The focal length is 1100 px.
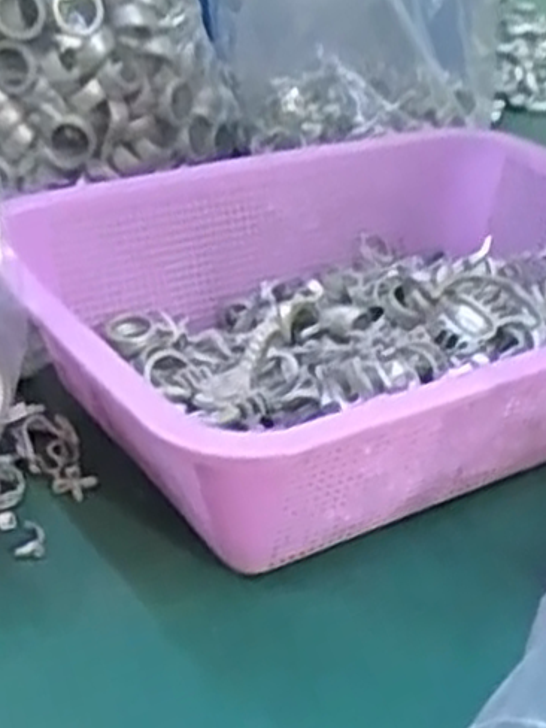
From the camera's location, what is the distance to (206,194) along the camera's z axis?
1.750 feet

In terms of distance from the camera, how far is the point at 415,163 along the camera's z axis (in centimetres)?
59.8

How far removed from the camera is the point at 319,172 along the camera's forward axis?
565 mm

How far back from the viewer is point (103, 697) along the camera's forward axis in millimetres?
355

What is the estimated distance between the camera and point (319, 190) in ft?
1.871

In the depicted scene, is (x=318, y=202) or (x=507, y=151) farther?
(x=507, y=151)

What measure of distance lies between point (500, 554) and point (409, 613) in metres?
0.057

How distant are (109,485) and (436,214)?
260 millimetres

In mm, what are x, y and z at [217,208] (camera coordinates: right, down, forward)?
(-26, -74, 543)

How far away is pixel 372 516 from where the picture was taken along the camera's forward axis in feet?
1.367

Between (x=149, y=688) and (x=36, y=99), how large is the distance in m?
0.352

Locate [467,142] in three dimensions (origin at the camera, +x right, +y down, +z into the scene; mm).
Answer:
(109, -124, 625)

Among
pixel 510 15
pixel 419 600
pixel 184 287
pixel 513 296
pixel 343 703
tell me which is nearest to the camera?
pixel 343 703

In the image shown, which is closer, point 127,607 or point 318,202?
point 127,607

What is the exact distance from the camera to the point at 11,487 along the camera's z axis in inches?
17.09

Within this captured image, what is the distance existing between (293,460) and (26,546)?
0.127 m

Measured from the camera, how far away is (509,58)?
39.37 inches

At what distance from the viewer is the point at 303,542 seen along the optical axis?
0.398 metres

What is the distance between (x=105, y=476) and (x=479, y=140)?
1.019 ft

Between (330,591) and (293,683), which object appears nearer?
(293,683)

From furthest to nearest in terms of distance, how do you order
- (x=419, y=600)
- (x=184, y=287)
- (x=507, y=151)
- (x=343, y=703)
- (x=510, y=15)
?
(x=510, y=15) > (x=507, y=151) > (x=184, y=287) > (x=419, y=600) > (x=343, y=703)

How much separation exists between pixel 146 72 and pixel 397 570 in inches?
13.12

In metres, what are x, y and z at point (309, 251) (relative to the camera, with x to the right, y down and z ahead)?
(0.020, -0.059, 0.589)
